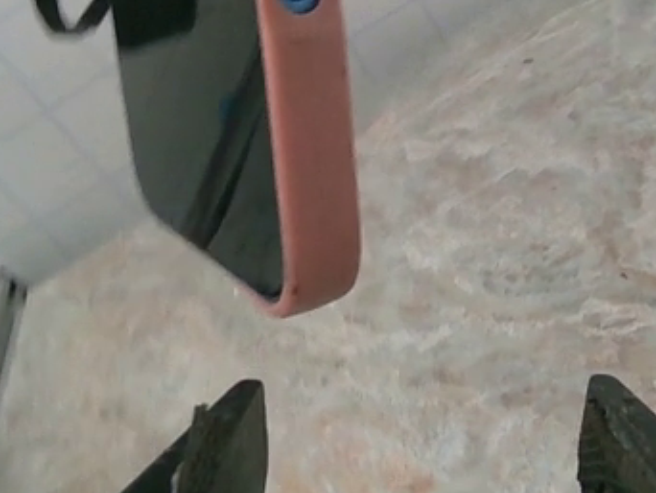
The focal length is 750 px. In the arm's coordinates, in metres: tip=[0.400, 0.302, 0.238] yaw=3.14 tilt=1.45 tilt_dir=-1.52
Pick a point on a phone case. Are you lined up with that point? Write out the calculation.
Phone case: pixel (317, 123)
Where the gripper would land, going straight down: below the image
Gap right in the image ~ 0.001 m
Gap up in the image ~ 0.019 m
Image right, in the arm's axes = (cos(yaw), sin(yaw)) = (cos(3.14), sin(3.14)) = (-1.000, 0.002)
Image up, in the arm's axes = (-sin(yaw), cos(yaw)) = (-0.002, -1.000)
Move = gap right * image right + gap up * image up = 0.001 * (-1.000, 0.002) + 0.019 * (-0.002, -1.000) = (-0.001, -0.019) m
Goal = tip + move = (0.400, 0.302) + (-0.001, -0.019) = (0.399, 0.283) m
Distance to move = sqrt((-0.001)**2 + (-0.019)**2) = 0.019 m
Lined up (within 0.02 m)? 0.019 < 0.02, so yes
